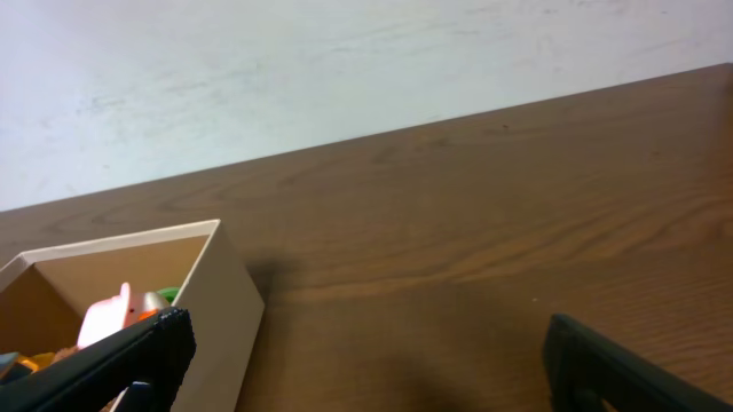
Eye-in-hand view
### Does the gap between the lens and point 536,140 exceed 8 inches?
Yep.

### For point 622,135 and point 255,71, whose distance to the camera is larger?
point 255,71

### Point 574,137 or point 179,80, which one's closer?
point 574,137

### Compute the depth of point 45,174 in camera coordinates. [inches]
25.8

